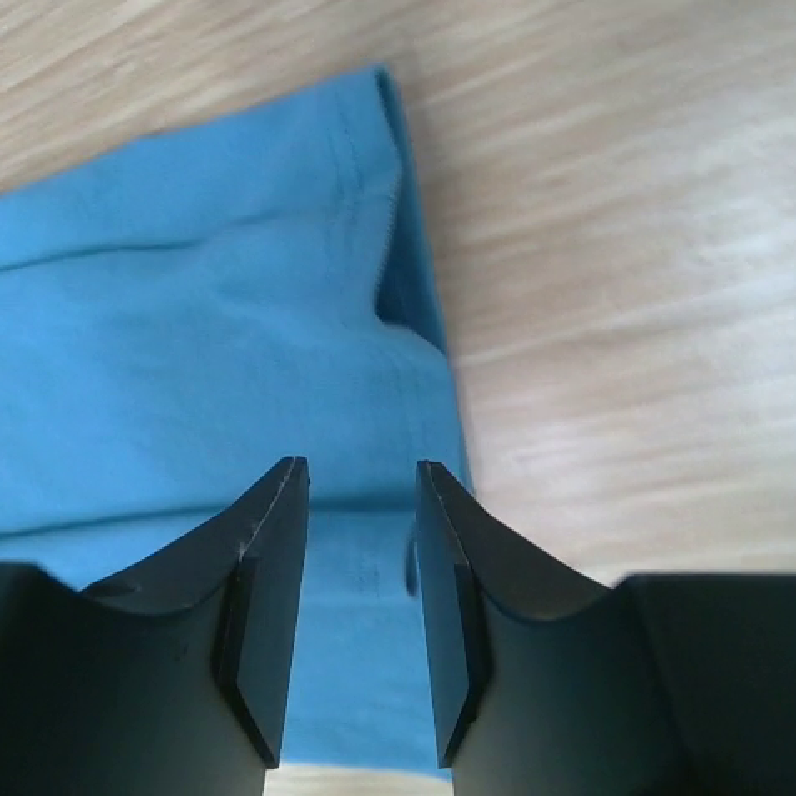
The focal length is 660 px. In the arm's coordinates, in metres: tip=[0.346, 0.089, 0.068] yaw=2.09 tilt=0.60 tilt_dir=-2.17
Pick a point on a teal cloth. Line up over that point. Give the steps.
Teal cloth: pixel (75, 357)
Where the gripper would land: (411, 398)
Offset right in the picture ≈ -0.119 m
Offset up in the picture ≈ 0.002 m
Picture right, in the arm's axes = (cos(yaw), sin(yaw)) = (cos(2.09), sin(2.09)) = (-0.496, 0.868)
Picture up, in the arm's axes = (-sin(yaw), cos(yaw)) = (-0.868, -0.496)
Move = offset right × picture right + offset up × picture up = -0.119 × (-0.496, 0.868) + 0.002 × (-0.868, -0.496) = (0.057, -0.104) m
New position = tip + move = (0.346, 0.089) + (0.057, -0.104) = (0.403, -0.015) m
Distance to move = √(0.057² + (-0.104)²) = 0.119 m
Lined up already (within 0.02 m)? 0.119 ≥ 0.02, so no
